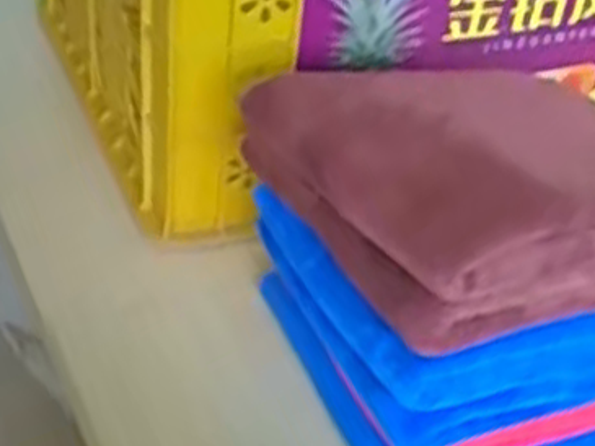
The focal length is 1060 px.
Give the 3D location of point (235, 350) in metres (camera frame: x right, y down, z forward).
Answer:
(-0.045, 0.093, 0.766)

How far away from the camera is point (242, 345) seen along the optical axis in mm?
763

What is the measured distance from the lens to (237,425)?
2.650 ft

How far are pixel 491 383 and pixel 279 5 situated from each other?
0.27 meters

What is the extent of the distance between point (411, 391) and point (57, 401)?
1.24 m

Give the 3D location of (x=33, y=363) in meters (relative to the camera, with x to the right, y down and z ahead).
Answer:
(-0.399, 0.213, 1.575)

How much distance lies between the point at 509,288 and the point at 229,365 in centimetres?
36.0

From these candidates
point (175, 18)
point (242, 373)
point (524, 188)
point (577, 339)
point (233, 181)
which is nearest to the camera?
point (524, 188)

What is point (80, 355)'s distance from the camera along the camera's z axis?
762mm

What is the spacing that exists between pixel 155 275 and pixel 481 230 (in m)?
0.32

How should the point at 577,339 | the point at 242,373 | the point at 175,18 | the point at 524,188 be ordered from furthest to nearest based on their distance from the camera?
the point at 242,373 → the point at 175,18 → the point at 577,339 → the point at 524,188

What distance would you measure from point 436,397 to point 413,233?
8.1 cm

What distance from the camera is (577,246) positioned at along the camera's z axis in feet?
1.52

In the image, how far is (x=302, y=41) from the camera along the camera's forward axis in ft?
2.19

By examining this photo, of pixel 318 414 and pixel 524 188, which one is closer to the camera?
pixel 524 188

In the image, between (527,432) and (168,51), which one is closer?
(527,432)

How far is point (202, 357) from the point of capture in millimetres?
766

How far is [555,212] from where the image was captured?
17.64 inches

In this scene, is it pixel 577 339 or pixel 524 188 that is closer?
pixel 524 188

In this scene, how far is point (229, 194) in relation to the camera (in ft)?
2.34

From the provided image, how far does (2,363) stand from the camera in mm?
1584

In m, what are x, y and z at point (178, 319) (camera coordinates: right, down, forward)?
(-0.084, 0.069, 0.743)

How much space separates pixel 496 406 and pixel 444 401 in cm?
3.2
